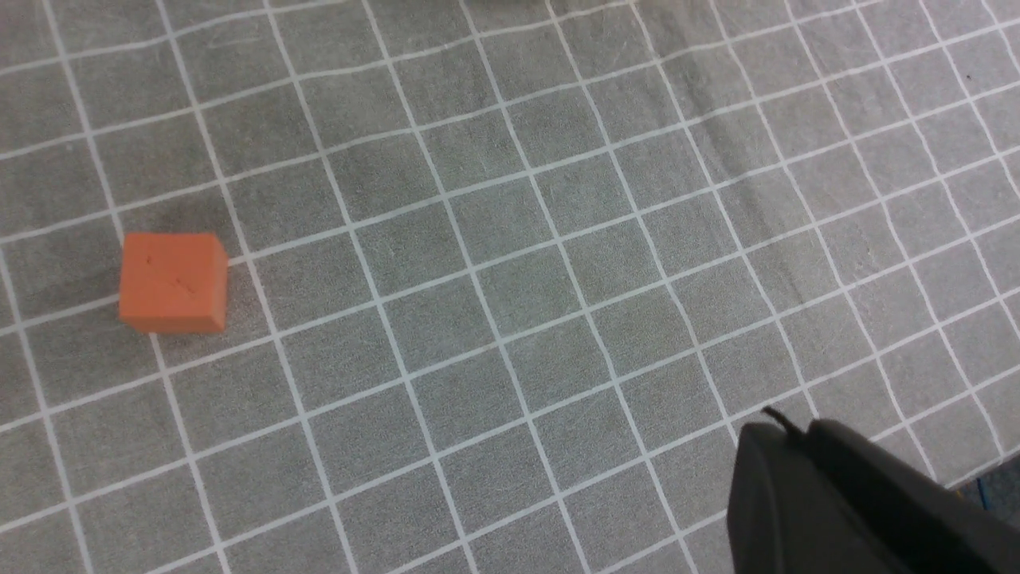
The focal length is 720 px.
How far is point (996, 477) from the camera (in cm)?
40.8
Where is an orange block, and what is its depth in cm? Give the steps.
Pixel: (173, 282)
Endpoints: (173, 333), (174, 233)
Span in pixels = sqrt((174 - 173)^2 + (333 - 233)^2) = 100 px
Real span: about 4.3 cm
Distance = focal length * real span / span in pixels = 720 * 4.3 / 100 = 31.0 cm
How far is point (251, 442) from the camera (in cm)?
31.4
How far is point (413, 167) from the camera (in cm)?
36.8
